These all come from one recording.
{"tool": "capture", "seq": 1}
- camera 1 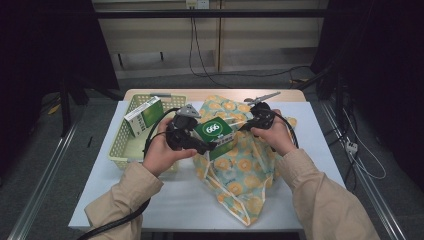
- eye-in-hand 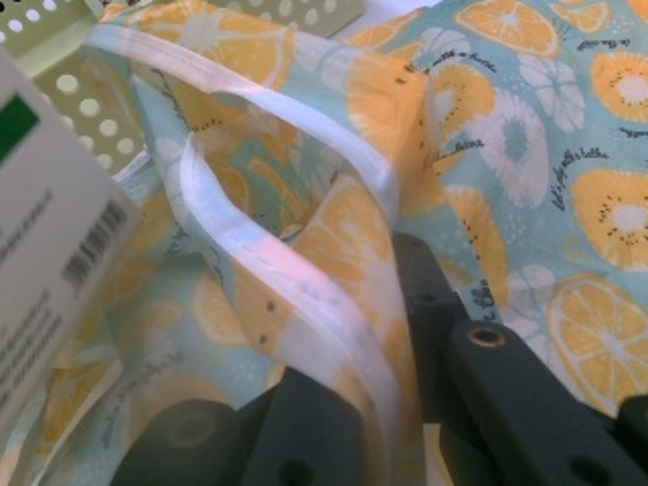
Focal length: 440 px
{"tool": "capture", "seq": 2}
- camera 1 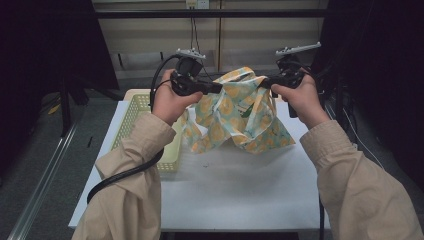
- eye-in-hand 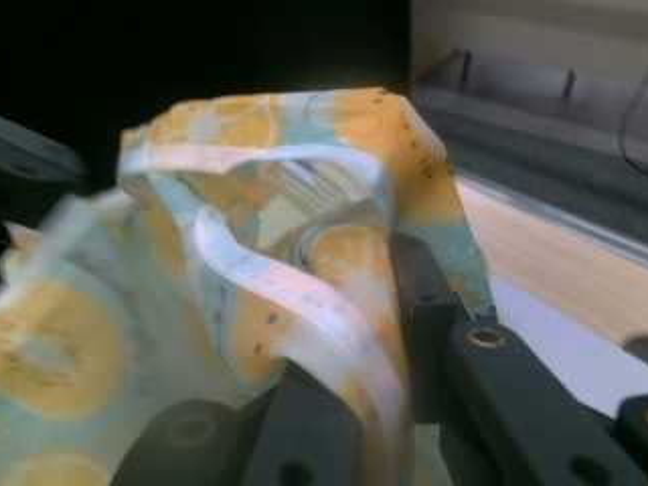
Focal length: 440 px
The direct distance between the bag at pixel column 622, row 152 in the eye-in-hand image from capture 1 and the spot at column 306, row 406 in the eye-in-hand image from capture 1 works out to 20 cm.
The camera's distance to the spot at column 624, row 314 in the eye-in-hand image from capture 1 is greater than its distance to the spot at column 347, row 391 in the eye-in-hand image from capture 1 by 10 cm.
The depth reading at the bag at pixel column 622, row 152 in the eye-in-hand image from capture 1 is 19 cm.
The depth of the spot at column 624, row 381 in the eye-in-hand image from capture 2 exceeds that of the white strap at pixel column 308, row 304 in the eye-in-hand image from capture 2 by 25 cm.
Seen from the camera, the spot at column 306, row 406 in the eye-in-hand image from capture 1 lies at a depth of 6 cm.
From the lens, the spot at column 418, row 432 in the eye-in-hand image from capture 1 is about 7 cm away.
